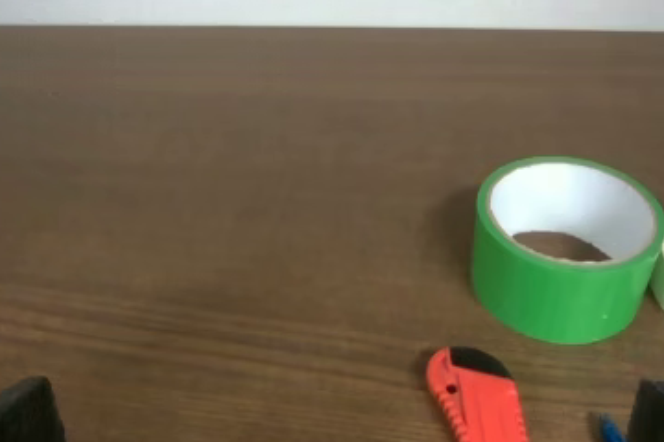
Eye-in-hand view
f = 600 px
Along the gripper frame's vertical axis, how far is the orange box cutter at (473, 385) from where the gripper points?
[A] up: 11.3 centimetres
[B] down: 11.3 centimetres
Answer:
B
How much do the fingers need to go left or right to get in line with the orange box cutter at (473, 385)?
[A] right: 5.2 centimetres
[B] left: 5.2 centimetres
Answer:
A
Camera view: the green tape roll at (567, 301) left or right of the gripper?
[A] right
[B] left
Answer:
A
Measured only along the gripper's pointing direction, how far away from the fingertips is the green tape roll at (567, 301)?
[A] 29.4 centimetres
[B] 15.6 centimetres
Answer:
B
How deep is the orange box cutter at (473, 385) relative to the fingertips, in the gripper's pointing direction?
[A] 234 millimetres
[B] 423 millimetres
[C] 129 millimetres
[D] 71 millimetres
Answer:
C
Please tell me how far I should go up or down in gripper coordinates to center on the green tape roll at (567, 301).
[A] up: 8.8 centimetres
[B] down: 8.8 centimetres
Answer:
B
